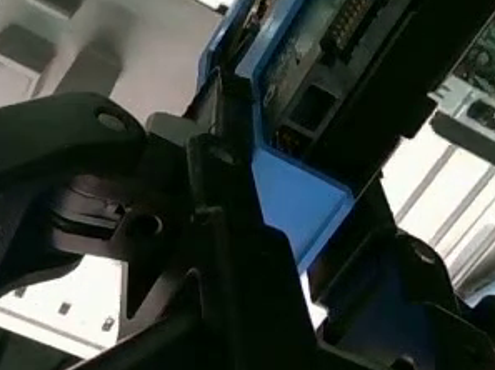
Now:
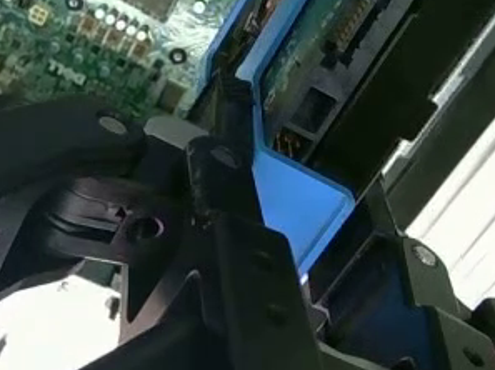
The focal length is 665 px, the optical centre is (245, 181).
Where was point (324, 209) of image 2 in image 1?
moved
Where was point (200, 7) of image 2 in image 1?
out of view
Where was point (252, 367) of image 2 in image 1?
on the gripper
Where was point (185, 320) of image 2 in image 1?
on the gripper
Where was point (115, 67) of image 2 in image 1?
out of view
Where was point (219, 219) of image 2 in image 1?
on the gripper
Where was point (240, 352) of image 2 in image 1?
on the gripper
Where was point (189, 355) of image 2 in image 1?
on the gripper
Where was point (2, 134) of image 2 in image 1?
on the gripper
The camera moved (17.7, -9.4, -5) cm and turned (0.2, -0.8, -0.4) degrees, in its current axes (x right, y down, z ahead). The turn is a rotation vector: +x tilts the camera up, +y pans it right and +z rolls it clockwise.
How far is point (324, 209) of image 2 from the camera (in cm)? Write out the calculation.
Match in image 1: it moved, so can't triangulate
Estimated depth ~ 12.3 cm
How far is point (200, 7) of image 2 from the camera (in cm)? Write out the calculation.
Match in image 1: out of view, so can't triangulate
Estimated depth ~ 42.2 cm
